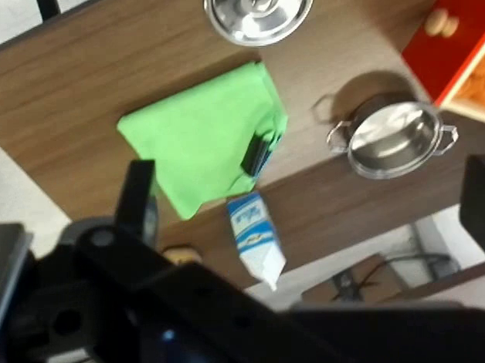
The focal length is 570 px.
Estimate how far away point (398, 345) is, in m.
0.087
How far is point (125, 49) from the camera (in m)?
0.509
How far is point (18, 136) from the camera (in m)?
0.557
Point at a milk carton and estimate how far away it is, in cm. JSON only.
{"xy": [259, 250], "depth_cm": 58.7}
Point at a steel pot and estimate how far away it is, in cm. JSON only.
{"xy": [397, 132], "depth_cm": 60.1}
